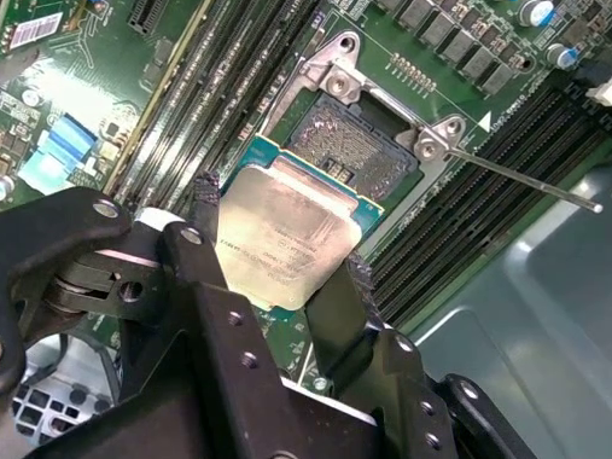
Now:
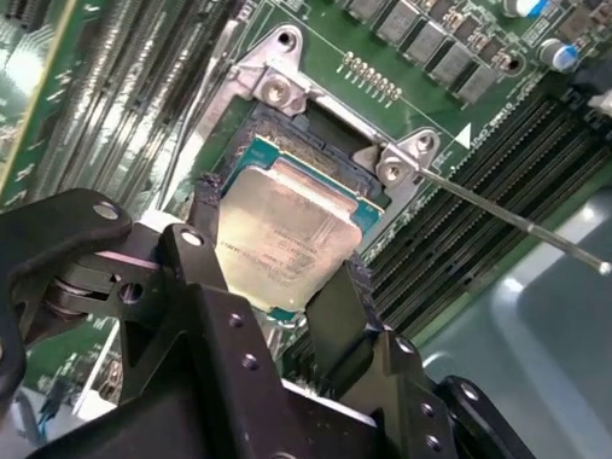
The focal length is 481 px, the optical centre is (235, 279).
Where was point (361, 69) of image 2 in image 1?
[405, 67]
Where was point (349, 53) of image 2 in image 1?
[396, 54]
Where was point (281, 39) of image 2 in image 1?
[343, 42]
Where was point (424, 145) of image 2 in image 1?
[452, 129]
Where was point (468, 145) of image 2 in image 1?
[488, 129]
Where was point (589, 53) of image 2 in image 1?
[586, 55]
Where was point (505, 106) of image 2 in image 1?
[519, 97]
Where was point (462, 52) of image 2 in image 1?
[487, 54]
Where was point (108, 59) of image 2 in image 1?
[203, 57]
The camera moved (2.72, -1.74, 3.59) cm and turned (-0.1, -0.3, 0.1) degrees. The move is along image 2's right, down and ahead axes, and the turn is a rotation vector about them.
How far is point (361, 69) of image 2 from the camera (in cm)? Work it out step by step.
Same point in image 1: (405, 67)
Lens distortion: small
With the camera's turn undone = (405, 67) rotated by (0.1, 0.3, -0.1) degrees = (408, 65)
Shift in x = 408 - 361 = 47 px
Pixels from centre = 408 - 235 = 173 px
Depth = (focal length · move right - pixels from centre · move ahead) / shift = (481 · 2.72 - 173 · 3.59) / 47 = (1308.32 - 621.07) / 47 = 687.25 / 47 = 14.6 cm
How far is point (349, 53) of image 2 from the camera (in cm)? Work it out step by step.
Same point in image 1: (396, 54)
Lens distortion: small
With the camera's turn undone = (396, 54) rotated by (0.1, 0.3, -0.1) degrees = (399, 52)
Shift in x = 399 - 349 = 50 px
Pixels from centre = 399 - 235 = 164 px
Depth = (focal length · move right - pixels from centre · move ahead) / shift = (481 · 2.72 - 164 · 3.59) / 50 = (1308.32 - 588.76) / 50 = 719.56 / 50 = 14.4 cm
